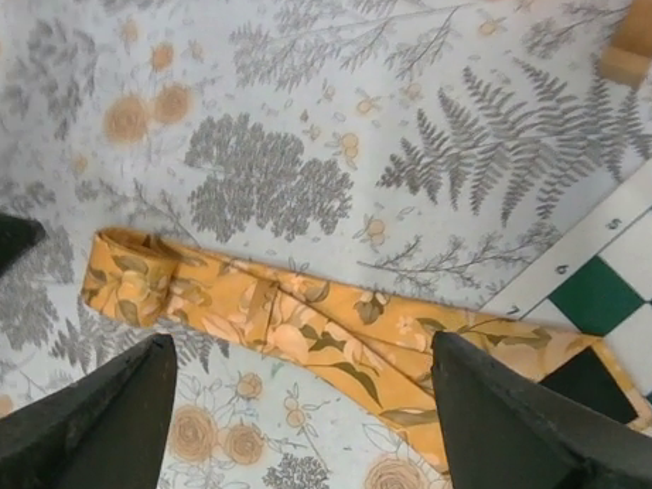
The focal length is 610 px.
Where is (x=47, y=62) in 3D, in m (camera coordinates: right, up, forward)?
(-0.227, 0.148, 0.494)

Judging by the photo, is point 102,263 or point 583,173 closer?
point 583,173

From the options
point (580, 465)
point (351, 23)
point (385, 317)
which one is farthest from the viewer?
point (351, 23)

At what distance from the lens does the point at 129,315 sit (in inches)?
15.75

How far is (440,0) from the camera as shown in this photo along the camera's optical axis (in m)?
0.396

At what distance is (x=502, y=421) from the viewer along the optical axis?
0.314ft

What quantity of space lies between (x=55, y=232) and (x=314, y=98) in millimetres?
231

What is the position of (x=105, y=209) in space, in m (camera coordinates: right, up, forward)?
(-0.168, 0.026, 0.462)

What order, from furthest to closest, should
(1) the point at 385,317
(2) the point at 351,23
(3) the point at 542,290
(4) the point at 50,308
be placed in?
1. (4) the point at 50,308
2. (2) the point at 351,23
3. (1) the point at 385,317
4. (3) the point at 542,290

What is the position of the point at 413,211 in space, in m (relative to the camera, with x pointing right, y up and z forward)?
(0.055, 0.020, 0.388)

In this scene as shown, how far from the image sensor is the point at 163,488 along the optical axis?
16.69 inches

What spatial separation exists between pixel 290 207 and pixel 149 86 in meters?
0.150

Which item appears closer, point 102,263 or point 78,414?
point 78,414

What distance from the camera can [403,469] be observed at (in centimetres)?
37.4

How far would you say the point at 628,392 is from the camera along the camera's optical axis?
335 mm

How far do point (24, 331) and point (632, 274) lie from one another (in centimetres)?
43.5

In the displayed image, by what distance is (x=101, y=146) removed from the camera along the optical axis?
469 mm

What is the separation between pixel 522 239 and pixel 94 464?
1.037ft

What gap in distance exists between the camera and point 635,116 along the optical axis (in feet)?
1.160

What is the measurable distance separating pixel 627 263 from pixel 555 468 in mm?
304

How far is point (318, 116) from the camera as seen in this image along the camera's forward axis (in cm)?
41.4

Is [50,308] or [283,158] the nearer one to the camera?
[283,158]

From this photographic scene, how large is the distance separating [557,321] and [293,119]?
21.3 centimetres
